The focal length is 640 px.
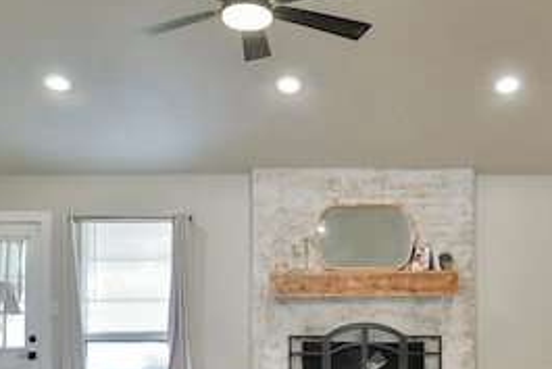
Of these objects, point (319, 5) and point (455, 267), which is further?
point (455, 267)

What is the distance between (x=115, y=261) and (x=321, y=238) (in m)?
1.80

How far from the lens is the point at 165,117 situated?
16.8 feet

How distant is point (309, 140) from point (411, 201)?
3.25 feet

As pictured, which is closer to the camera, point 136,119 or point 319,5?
point 319,5

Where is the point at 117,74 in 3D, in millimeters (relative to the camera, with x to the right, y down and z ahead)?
(-1061, -732, 4768)

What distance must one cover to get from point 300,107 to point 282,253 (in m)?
1.25

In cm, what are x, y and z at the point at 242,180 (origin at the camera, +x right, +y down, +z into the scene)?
(-26, -1, 566)

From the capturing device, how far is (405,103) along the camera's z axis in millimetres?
4771

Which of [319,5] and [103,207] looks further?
[103,207]

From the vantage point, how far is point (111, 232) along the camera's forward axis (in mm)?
5776

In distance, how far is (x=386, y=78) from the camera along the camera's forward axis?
181 inches

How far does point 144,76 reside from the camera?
4.77 meters

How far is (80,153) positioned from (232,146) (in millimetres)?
1253

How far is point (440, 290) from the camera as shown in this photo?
5.01 metres

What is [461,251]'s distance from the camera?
17.1 feet

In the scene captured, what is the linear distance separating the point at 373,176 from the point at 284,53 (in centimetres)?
144

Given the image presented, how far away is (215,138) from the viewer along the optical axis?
17.3ft

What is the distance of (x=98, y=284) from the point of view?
5715 millimetres

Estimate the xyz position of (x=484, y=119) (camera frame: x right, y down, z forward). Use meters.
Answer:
(1.59, -0.48, 4.83)

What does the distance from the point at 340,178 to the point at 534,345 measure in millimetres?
2165
